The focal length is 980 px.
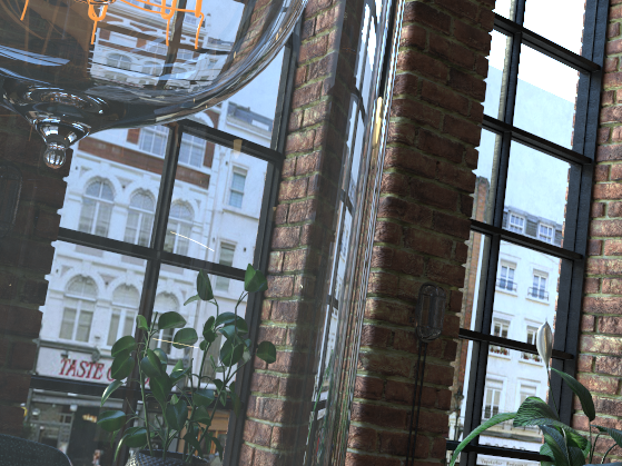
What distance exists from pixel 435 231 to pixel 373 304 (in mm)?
292

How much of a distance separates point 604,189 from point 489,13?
3.25ft

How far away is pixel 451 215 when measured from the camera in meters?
2.69

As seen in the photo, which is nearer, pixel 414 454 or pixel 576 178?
pixel 414 454

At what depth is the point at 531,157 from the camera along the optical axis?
3.41 meters

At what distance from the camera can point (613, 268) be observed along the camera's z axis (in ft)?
11.3

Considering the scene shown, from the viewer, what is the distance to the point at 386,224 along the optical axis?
254 cm

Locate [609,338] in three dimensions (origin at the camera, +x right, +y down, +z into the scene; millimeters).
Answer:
(972, 344, 3404)

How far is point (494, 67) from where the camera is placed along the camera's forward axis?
10.8ft

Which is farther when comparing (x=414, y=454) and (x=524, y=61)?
(x=524, y=61)

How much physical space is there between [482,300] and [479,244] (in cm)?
18

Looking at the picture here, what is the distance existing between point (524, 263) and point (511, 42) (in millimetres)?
733

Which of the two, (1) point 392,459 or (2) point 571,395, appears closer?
(1) point 392,459

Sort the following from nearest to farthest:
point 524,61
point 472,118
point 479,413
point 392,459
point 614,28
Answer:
point 392,459 → point 472,118 → point 479,413 → point 524,61 → point 614,28

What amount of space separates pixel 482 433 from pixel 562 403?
0.40 m

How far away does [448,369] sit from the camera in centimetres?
267

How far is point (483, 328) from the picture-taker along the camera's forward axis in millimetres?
3211

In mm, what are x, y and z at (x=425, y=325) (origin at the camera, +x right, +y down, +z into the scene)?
(286, 231, 2550)

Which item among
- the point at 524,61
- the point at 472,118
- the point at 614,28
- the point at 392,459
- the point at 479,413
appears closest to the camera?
the point at 392,459

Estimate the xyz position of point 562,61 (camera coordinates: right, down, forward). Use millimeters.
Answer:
(868, -601, 3535)

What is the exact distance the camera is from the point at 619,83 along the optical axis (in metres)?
3.57

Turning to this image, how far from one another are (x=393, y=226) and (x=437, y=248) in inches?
6.8

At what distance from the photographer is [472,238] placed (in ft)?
10.5
